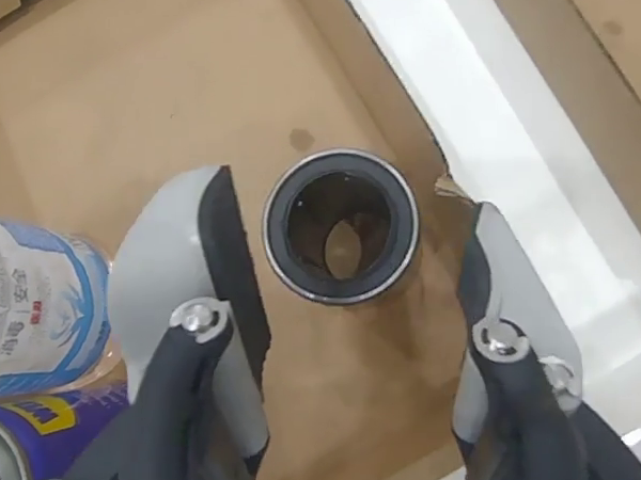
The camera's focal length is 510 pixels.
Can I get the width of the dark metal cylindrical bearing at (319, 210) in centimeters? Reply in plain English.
My estimate is 5.0 centimeters.

